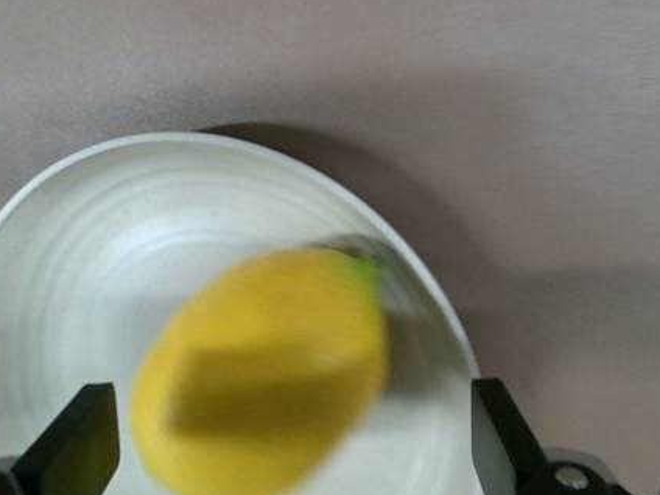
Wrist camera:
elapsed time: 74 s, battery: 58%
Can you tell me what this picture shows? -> A yellow, lemon-like fruit with a green tip rests on a pale round dish on a plain greyish-brown surface, with dark gripper fingers at the lower edges.
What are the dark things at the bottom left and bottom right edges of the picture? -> They look like the two fingers of the gripper.
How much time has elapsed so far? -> So far, 74 seconds have elapsed.
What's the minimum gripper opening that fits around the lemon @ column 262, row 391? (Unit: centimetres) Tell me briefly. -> The real-world width of the lemon @ column 262, row 391 is close to 5.5 cm.
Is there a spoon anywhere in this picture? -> No, there isn't.
